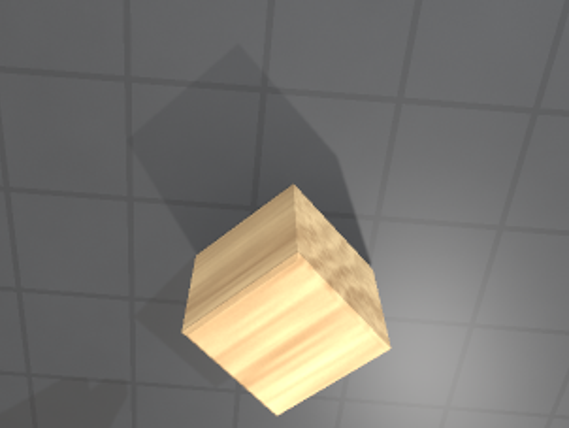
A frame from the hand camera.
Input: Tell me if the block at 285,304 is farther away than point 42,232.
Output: No
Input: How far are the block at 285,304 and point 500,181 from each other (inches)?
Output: Roughly 3.2 inches
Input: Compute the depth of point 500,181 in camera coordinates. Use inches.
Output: Roughly 8.4 inches
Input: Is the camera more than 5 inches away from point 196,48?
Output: Yes
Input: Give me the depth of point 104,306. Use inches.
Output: Roughly 9.2 inches
